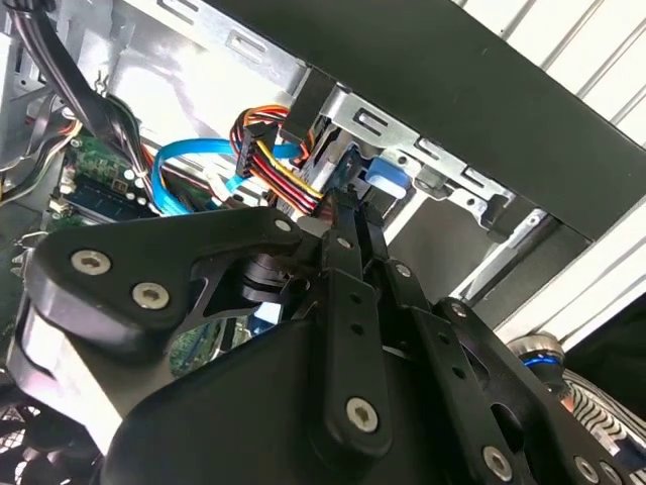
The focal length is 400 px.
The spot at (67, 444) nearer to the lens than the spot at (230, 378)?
no

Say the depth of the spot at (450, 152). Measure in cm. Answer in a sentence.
The distance between the lens and the spot at (450, 152) is 14.0 cm.

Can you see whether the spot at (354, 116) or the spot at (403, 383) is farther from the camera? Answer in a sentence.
Comparing the spot at (403, 383) and the spot at (354, 116), the more distant object is the spot at (354, 116).

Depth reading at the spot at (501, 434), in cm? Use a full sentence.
The distance from the camera to the spot at (501, 434) comes out to 7.4 cm.

